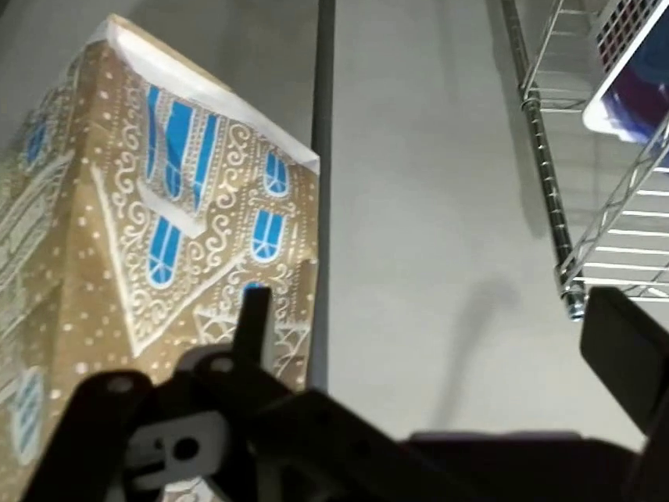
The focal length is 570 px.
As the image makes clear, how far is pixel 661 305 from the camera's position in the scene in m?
0.800

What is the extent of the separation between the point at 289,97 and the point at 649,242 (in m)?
0.641

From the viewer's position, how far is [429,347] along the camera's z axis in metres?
0.767

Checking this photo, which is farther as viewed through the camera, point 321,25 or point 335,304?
point 321,25

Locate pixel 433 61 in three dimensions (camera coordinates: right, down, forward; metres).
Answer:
(0.189, -0.363, 1.104)

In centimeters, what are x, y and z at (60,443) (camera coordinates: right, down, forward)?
(-4.4, 3.1, 9.2)

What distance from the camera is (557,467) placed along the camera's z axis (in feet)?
0.299

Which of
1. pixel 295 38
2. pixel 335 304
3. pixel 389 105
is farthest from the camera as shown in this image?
pixel 295 38

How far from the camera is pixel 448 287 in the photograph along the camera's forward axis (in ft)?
2.691

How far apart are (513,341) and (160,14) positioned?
0.954 metres

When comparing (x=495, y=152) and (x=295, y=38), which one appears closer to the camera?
(x=495, y=152)

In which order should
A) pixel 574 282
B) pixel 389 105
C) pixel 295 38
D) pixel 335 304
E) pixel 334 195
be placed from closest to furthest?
1. pixel 574 282
2. pixel 335 304
3. pixel 334 195
4. pixel 389 105
5. pixel 295 38

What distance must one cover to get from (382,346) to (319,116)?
33.2 centimetres

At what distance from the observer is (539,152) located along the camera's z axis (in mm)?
761

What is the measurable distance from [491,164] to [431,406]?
43.0 centimetres

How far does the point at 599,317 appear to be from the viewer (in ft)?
0.504

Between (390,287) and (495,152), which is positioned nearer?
(390,287)

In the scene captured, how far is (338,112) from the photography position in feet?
3.359

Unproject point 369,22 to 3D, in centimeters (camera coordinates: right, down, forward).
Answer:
(7.1, -46.7, 117.6)

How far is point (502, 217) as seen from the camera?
890 mm

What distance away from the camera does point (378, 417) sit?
2.345 ft

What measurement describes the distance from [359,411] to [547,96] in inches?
24.19

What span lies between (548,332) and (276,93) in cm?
62.6
